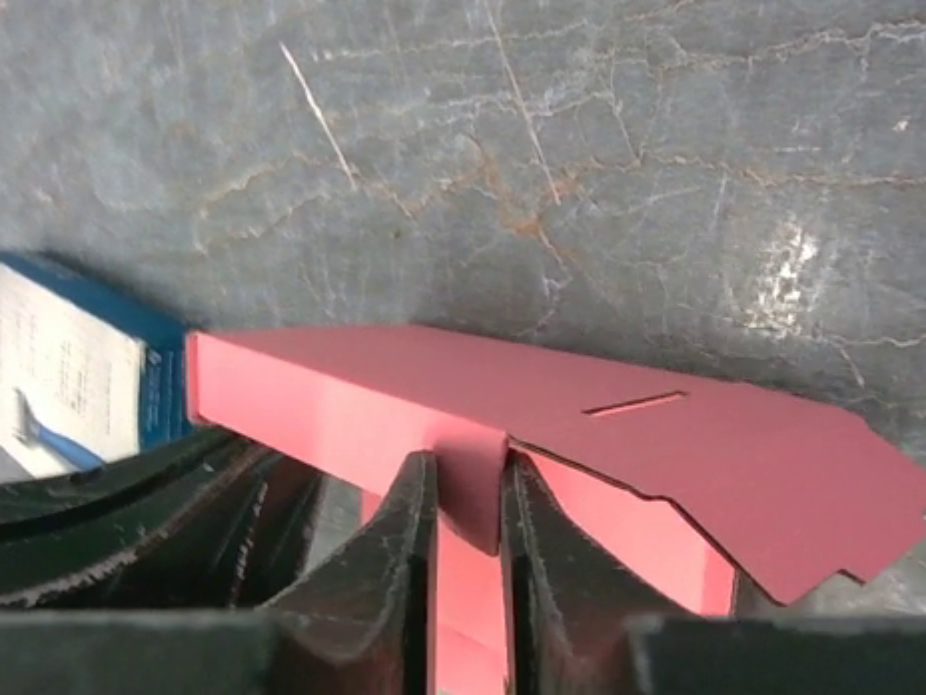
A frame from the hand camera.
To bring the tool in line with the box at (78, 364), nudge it left.
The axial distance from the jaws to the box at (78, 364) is 0.160 m.
